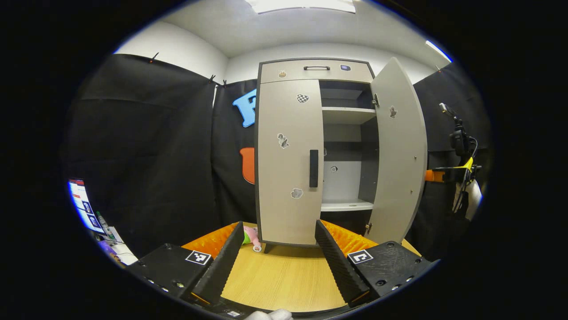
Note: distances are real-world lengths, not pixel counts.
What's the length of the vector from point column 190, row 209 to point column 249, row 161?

approximately 0.599 m

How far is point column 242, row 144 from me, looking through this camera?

approximately 1.015 m

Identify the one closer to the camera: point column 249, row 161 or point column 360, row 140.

point column 360, row 140

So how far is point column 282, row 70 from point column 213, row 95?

approximately 0.738 m

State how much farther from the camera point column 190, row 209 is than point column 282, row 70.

approximately 0.295 m

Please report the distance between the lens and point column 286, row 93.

approximately 0.500 m

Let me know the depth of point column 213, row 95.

approximately 0.949 m

